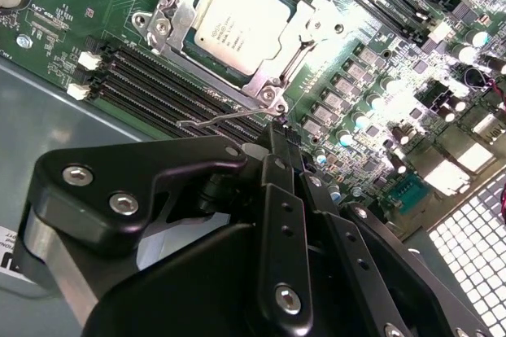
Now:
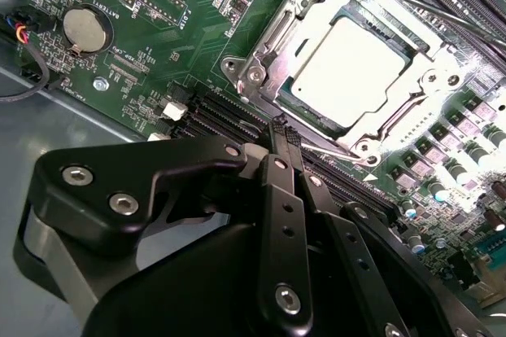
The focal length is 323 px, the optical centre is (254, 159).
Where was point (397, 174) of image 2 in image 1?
[304, 121]
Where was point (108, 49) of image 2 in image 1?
[28, 6]
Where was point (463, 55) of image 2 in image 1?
[344, 5]
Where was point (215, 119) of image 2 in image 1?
[133, 72]
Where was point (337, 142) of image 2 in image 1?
[243, 90]
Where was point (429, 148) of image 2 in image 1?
[327, 94]
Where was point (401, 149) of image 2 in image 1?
[305, 97]
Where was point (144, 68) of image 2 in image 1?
[63, 25]
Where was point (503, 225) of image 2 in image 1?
[405, 169]
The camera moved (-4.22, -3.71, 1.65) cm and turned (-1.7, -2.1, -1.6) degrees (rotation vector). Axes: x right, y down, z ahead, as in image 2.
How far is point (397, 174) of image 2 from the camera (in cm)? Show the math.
In image 1: (304, 121)
Lens distortion: small
With the camera's turn undone = (304, 121) rotated by (1.7, 2.1, 1.6) degrees = (318, 113)
Disparity in x = 318 - 397 = -79 px
Pixels from centre = 318 - 254 = 64 px
Depth = (focal length · move right - pixels from centre · move ahead) / disparity = (323 · (-4.22) - 64 · 1.65) / (-79) = (-1363.06 - 105.6) / (-79) = -1468.66 / (-79) = 18.6 cm
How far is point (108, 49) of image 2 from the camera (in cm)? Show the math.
In image 1: (28, 6)
Lens distortion: small
With the camera's turn undone = (28, 6) rotated by (1.7, 2.1, 1.6) degrees = (46, -8)
Disparity in x = 46 - 108 = -62 px
Pixels from centre = 46 - 254 = -208 px
Depth = (focal length · move right - pixels from centre · move ahead) / disparity = (323 · (-4.22) - (-208) · 1.65) / (-62) = (-1363.06 - (-343.2)) / (-62) = -1019.86 / (-62) = 16.4 cm
